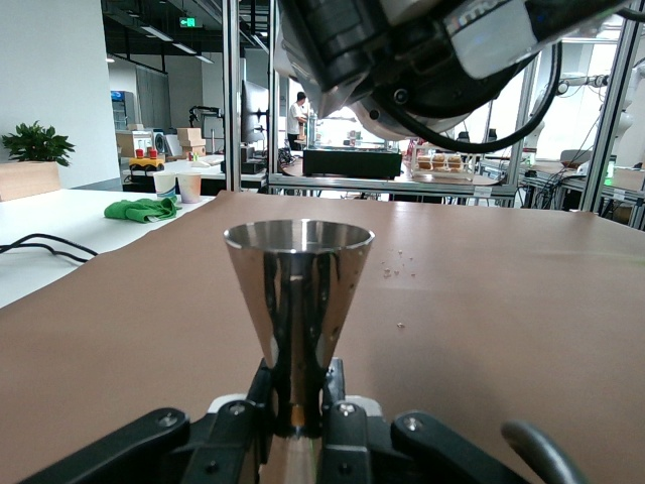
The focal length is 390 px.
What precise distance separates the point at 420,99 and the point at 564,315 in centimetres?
41.5

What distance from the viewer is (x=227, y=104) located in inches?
48.35

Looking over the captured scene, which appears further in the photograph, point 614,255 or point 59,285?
point 614,255

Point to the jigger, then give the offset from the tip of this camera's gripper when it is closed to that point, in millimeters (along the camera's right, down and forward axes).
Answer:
(298, 303), offset (3, -46, -51)

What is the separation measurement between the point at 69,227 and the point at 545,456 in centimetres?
96.5

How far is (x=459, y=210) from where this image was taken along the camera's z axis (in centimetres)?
117.7

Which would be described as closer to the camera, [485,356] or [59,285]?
[485,356]

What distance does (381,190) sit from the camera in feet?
6.02

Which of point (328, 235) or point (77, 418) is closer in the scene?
point (328, 235)

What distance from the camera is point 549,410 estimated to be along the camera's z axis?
12.86 inches

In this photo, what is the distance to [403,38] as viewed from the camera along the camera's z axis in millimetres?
189

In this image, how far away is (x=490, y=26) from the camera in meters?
0.18

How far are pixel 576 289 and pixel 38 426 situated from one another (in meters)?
0.68

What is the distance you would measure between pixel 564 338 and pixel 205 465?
0.47 metres

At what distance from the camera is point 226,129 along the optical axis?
4.120 feet

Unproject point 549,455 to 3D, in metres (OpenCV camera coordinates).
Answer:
(0.154, 0.143, 0.265)

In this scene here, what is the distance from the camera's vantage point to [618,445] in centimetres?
29.3

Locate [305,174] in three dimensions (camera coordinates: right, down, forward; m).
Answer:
(-0.097, -0.352, 1.928)
